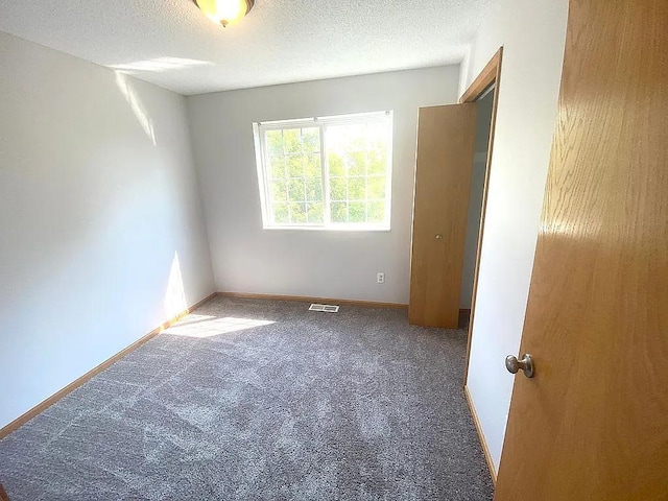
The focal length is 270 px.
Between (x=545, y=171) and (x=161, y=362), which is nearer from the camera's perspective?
(x=545, y=171)

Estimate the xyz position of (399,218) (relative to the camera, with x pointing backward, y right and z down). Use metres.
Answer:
(-2.74, 0.65, -0.32)

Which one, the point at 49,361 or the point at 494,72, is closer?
the point at 494,72

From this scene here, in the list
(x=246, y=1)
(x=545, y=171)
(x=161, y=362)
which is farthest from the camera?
(x=161, y=362)

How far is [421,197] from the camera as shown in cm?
231

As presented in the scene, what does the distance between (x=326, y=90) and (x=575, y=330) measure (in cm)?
267

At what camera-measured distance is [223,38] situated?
1.72m

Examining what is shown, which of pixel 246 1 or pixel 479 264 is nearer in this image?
pixel 246 1

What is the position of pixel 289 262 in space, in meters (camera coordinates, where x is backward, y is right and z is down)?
(-3.13, -0.51, 0.14)

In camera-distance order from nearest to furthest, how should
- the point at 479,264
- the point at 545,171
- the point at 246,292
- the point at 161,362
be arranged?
the point at 545,171 → the point at 479,264 → the point at 161,362 → the point at 246,292

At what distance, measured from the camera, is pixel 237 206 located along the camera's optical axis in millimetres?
3078

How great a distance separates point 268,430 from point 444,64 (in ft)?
9.84

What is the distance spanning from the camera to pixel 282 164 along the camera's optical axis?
9.70 feet

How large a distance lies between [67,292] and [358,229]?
93.6 inches

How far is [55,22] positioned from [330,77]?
1834 millimetres

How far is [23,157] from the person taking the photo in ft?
5.41

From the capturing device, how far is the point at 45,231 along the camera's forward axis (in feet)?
5.81

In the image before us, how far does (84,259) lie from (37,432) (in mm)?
1086

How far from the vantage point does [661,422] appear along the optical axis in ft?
1.27

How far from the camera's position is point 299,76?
2.45 meters

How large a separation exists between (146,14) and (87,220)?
144cm

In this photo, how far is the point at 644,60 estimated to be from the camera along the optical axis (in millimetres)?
419

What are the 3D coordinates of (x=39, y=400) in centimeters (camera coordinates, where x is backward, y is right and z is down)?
(-177, -191, 97)
